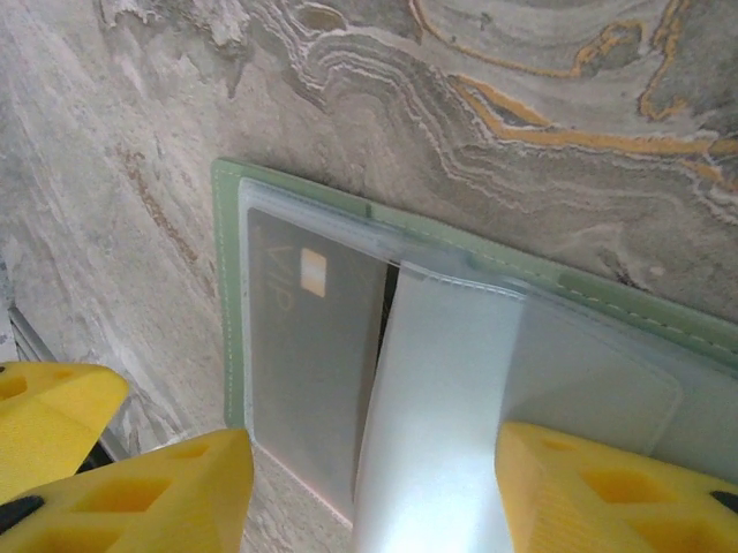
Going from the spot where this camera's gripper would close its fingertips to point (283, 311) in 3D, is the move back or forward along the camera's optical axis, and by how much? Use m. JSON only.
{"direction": "forward", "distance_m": 0.030}

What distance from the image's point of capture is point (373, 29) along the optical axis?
0.314 ft

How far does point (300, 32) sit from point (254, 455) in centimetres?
15.5

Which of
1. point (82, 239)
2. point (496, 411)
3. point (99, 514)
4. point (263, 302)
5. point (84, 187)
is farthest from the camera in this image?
point (82, 239)

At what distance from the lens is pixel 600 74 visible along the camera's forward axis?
7.0 cm

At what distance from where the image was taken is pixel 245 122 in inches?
5.23

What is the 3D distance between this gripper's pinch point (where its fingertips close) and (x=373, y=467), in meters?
0.021

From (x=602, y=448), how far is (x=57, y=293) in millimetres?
381

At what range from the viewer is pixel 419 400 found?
0.318 ft

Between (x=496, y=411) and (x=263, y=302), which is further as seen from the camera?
(x=263, y=302)

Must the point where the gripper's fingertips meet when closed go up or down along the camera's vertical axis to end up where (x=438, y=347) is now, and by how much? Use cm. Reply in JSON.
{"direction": "up", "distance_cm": 2.1}

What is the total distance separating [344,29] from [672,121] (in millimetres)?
70

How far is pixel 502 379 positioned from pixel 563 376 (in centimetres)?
1.1

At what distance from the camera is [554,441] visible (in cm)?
8.1

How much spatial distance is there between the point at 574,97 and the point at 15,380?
0.584 ft

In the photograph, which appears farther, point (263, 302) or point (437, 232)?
point (263, 302)

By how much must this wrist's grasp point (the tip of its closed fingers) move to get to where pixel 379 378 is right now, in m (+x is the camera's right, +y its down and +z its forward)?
(0.001, -0.012, 0.009)

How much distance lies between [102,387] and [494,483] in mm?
131

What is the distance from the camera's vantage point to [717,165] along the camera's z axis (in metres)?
0.063

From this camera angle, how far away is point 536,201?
82 millimetres

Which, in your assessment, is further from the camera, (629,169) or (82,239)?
(82,239)

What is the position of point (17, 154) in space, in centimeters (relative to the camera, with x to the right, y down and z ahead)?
(-24.7, -8.6, 31.2)

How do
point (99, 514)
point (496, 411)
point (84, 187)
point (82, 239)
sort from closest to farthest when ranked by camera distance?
point (99, 514)
point (496, 411)
point (84, 187)
point (82, 239)

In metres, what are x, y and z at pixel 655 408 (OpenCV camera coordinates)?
(0.046, 0.021, 0.072)

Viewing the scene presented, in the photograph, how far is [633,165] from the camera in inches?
2.76

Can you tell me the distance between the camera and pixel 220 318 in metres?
0.173

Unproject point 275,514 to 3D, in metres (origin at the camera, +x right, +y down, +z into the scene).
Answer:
(-0.039, 0.098, 0.185)
